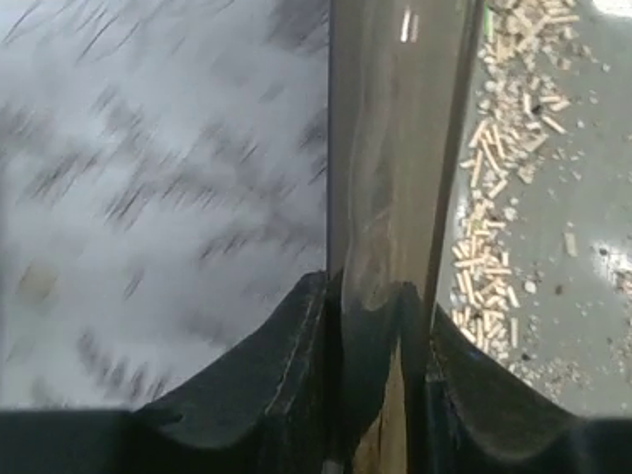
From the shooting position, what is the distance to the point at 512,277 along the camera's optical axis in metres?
0.17

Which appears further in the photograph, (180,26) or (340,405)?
(180,26)

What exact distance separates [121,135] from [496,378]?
0.12 m

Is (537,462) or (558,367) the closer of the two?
(537,462)

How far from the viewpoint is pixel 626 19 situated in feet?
0.49

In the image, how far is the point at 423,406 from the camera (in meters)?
0.08

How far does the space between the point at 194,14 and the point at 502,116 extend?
78 mm

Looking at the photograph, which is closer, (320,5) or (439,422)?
(439,422)

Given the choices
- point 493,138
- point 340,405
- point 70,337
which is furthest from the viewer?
point 70,337

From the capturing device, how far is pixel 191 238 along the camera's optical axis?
0.588 ft

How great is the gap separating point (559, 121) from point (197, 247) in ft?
0.32

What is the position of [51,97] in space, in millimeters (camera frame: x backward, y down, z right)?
(-167, -34, -64)

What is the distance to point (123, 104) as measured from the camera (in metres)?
0.17

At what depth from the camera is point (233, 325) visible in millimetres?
187

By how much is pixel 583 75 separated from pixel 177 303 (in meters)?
0.12

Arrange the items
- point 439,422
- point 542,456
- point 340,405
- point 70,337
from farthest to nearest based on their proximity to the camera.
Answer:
point 70,337, point 340,405, point 439,422, point 542,456

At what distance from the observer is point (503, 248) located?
0.17 m

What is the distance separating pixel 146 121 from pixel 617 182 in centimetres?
12.0

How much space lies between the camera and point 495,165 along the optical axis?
6.33 inches

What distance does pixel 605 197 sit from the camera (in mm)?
164

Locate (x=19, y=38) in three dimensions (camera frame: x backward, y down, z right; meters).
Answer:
(-0.163, -0.047, -0.070)

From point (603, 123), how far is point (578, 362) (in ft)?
0.21

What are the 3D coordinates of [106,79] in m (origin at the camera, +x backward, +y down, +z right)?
(-0.166, -0.039, -0.051)
